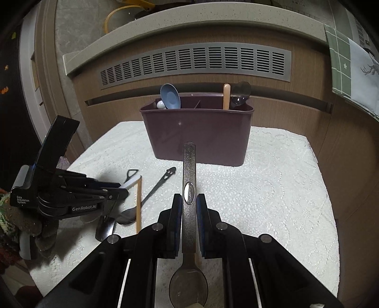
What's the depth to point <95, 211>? About 138 mm from the camera.
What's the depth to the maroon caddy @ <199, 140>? About 235 mm from the camera.
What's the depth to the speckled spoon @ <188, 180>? About 131 mm from the camera.
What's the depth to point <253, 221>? About 168 mm from the camera.
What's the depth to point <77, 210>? About 116 mm from the camera.
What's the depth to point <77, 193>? About 131 mm from the camera.
